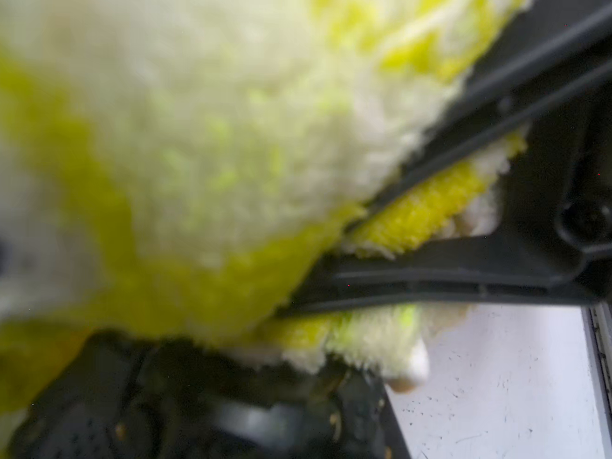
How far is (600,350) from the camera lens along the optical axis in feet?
0.798

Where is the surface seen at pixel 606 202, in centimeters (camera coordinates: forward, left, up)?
(5.1, -5.7, 0.5)

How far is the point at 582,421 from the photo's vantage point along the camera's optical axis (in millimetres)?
210

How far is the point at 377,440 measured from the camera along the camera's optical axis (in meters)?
0.068

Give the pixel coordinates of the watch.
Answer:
(110, 427)

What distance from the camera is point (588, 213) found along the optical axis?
0.176 ft

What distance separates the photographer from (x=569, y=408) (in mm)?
217

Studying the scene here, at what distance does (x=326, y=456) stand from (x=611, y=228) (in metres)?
0.066

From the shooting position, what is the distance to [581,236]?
0.054m

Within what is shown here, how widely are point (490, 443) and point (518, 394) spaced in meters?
0.045

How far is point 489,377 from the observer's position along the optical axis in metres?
0.247

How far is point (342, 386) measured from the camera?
0.201 ft

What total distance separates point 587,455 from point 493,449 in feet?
0.204

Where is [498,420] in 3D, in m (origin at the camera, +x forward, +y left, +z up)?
(0.224, -0.146, -0.135)

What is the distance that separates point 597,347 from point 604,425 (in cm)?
6.6
